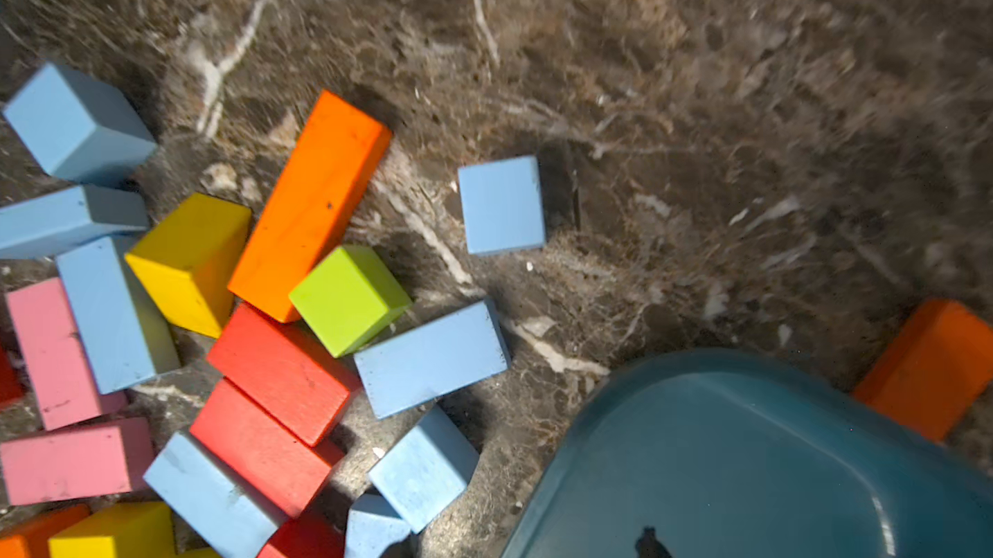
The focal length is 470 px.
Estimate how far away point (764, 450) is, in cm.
19.4
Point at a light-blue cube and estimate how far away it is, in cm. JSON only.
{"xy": [81, 129], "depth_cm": 18.5}
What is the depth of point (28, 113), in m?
0.186
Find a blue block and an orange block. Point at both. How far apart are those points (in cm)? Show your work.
Blue block: pixel (446, 354), depth: about 19.3 cm
Orange block: pixel (344, 140), depth: about 19.1 cm
Difference in the image plane: about 9.2 cm
Depth difference = 19.3 - 19.1 = 0.2 cm
Straight-line distance = sqrt(difference in the image plane^2 + depth difference^2) = sqrt(9.2^2 + 0.2^2) = 9.2 cm
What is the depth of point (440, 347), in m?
0.193
